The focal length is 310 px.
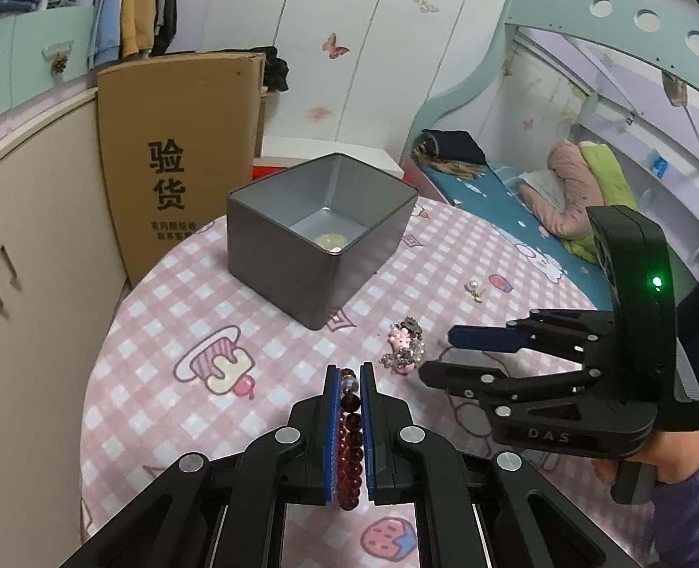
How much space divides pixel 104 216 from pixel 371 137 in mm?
1278

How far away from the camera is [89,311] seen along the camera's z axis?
656 mm

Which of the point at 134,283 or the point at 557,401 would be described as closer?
the point at 557,401

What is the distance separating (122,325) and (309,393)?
0.460 feet

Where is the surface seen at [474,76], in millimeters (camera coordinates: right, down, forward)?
(652, -1106, 1257)

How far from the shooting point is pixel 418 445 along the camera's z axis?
0.067m

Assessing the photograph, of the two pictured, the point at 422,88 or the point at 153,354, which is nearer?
the point at 153,354

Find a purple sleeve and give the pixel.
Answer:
[691,534]

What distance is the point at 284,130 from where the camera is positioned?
4.480 feet

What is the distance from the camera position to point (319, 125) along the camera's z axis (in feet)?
4.558

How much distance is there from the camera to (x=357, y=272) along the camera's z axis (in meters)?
0.219

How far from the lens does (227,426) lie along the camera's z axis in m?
0.149

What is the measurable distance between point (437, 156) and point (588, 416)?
4.674 feet

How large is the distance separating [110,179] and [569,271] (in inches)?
66.44

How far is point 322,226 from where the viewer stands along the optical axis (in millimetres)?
307

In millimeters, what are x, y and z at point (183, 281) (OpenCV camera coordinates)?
(-129, -4, 215)

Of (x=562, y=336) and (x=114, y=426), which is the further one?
(x=562, y=336)

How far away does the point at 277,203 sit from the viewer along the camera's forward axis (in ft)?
0.823
